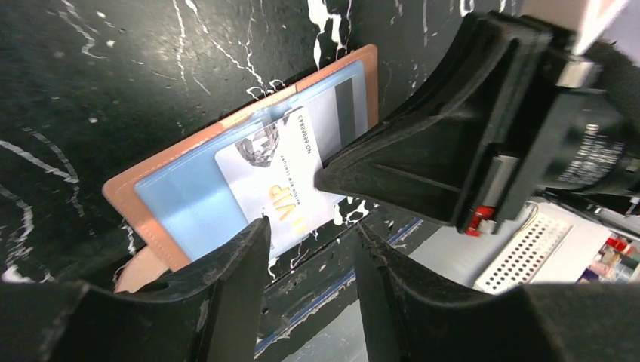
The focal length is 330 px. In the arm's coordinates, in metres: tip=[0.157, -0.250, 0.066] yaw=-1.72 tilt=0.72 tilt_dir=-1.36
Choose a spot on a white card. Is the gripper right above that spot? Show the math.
White card: at (269, 164)
Going straight down, the gripper lands at: (258, 179)
Offset right in the image ≈ 0.008 m
Offset up in the image ≈ 0.007 m
Image right, in the arm's axes = (cos(yaw), sin(yaw)) = (cos(-1.72), sin(-1.72)) = (-0.149, -0.989)
Image up, in the arm's axes = (-sin(yaw), cos(yaw)) = (0.989, -0.149)
Move = offset right × image right + offset up × image up = 0.008 × (-0.149, -0.989) + 0.007 × (0.989, -0.149) = (0.006, -0.009) m
New position = tip + move = (0.157, -0.250) + (0.006, -0.009) = (0.163, -0.259) m
Distance to move = √(0.006² + (-0.009)²) = 0.011 m
Lined up (within 0.02 m)? 0.011 < 0.02, so yes
